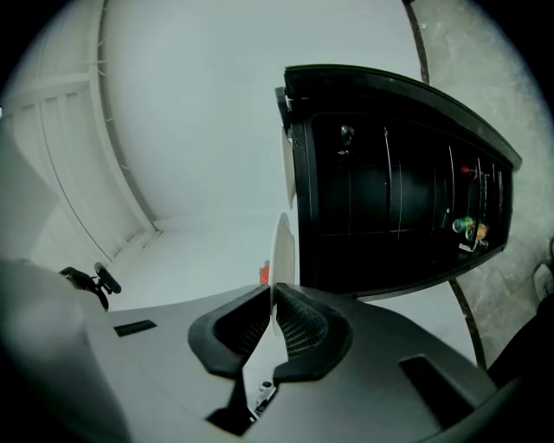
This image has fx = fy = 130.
Question: Of the point at (x=239, y=150) and the point at (x=174, y=249), which lies nearer to the camera?
1. the point at (x=239, y=150)
2. the point at (x=174, y=249)
Answer: 1

Question: In this picture, how far from the camera is the point at (x=172, y=209)?
1. 245.6 centimeters
2. 113.3 centimeters
3. 52.2 centimeters
Answer: 2

Question: Which of the point at (x=298, y=138) and the point at (x=276, y=210) is at the greater distance from the camera?
1. the point at (x=298, y=138)
2. the point at (x=276, y=210)
Answer: 2

Question: Say the depth of the point at (x=170, y=137).
1. 338.5 centimeters
2. 155.3 centimeters
3. 71.2 centimeters
Answer: 3

Question: Distance of the point at (x=269, y=171) from the lens?
1. 50.9 centimeters
2. 211.6 centimeters
3. 81.9 centimeters
4. 131.6 centimeters
Answer: 3

